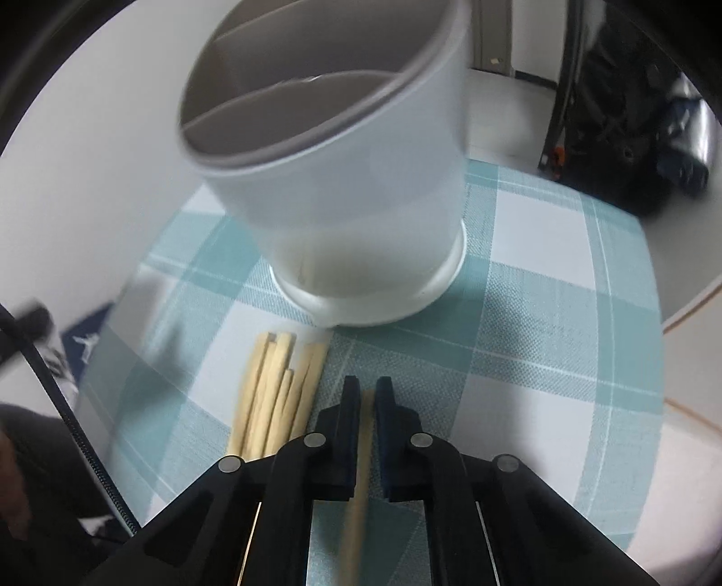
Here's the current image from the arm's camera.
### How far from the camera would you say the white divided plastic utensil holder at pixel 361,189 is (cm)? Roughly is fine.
7 cm.

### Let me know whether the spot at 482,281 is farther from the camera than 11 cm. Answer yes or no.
Yes.

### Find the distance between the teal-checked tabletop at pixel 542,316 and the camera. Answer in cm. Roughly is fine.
13 cm.

